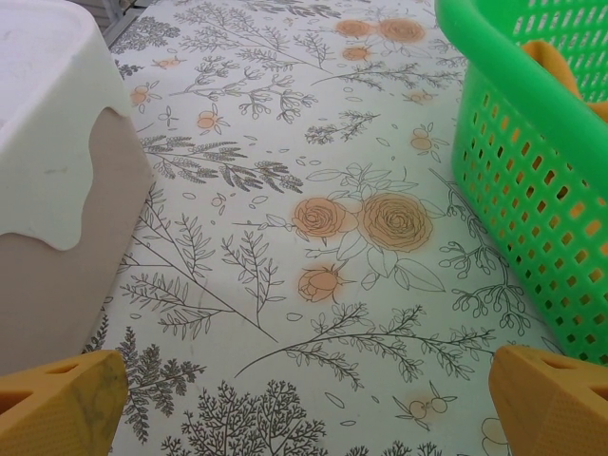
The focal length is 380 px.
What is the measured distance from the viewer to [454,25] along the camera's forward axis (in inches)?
5.29

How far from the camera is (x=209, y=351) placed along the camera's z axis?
0.161 meters

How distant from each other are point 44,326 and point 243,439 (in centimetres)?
8.3

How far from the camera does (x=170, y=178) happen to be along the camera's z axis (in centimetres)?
21.7

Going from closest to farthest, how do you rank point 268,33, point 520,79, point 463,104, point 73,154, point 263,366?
1. point 520,79
2. point 73,154
3. point 263,366
4. point 463,104
5. point 268,33

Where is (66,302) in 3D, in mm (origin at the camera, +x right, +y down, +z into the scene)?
(-87, 28, 139)

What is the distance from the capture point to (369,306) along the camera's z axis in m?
0.174

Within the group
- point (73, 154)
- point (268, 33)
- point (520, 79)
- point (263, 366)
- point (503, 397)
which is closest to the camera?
point (503, 397)

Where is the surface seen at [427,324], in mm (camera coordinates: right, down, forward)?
(58, 44, 169)

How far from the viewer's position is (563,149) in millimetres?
102

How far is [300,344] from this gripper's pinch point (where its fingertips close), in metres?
0.072

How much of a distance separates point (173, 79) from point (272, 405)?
232 millimetres

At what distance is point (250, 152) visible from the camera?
23.0cm

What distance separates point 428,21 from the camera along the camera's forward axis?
1.066 ft

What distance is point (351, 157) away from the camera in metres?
0.229

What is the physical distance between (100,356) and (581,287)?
0.526 ft

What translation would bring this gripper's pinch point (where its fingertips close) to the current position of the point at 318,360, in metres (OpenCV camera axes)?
(0.006, 0.022, 0.066)

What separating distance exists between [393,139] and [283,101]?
80 mm

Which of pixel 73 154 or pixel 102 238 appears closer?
pixel 73 154

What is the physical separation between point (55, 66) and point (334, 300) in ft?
0.469

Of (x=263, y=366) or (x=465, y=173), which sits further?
(x=465, y=173)

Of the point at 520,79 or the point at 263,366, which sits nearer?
the point at 520,79

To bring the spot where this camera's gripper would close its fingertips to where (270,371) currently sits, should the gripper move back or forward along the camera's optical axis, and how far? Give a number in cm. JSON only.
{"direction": "forward", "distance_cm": 6.3}

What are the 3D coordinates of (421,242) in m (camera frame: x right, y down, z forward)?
(0.063, 0.008, 0.194)

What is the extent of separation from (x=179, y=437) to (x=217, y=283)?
66 mm

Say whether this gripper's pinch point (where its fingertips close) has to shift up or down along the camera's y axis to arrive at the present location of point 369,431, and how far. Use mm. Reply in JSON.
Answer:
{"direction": "down", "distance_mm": 44}

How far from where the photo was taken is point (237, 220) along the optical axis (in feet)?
0.657
